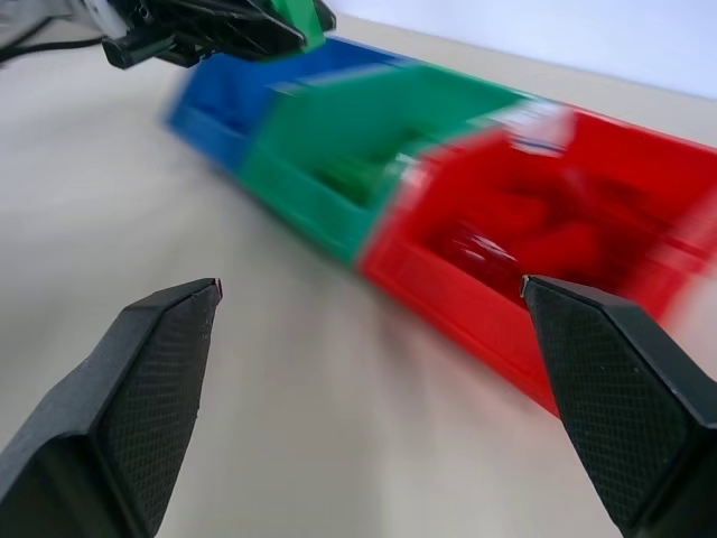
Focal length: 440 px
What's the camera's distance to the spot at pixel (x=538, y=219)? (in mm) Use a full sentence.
The estimated depth of the spot at pixel (x=538, y=219) from the camera is 243 millimetres.
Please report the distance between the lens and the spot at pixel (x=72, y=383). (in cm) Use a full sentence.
Looking through the camera, the spot at pixel (x=72, y=383) is about 6.0 centimetres away.
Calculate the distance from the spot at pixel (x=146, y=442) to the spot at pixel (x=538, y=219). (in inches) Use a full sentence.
The direct distance between the spot at pixel (x=146, y=442) and the spot at pixel (x=538, y=219) works out to 9.0 inches.
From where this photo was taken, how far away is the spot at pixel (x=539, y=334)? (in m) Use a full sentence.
The distance from the camera to the spot at pixel (x=539, y=334) is 0.097 metres.
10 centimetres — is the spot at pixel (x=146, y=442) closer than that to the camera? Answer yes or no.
Yes.
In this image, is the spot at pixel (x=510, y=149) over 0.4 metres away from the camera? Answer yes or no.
No.
